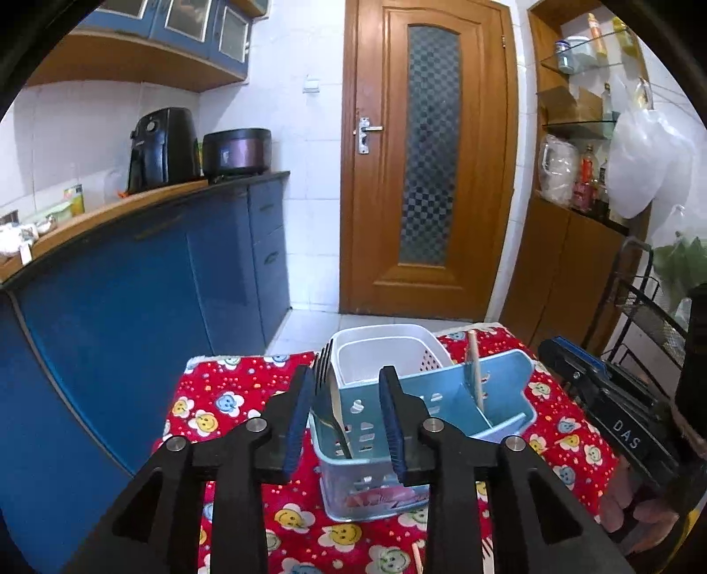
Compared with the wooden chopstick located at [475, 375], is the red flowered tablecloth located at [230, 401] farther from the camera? yes
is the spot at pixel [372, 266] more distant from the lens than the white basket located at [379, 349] yes
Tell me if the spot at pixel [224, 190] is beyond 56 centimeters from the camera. yes
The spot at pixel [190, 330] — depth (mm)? It's 646 millimeters away.
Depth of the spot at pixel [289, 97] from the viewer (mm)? It's 1022 millimeters away.
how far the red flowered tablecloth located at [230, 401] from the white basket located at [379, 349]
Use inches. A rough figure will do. It comes to 8 inches.
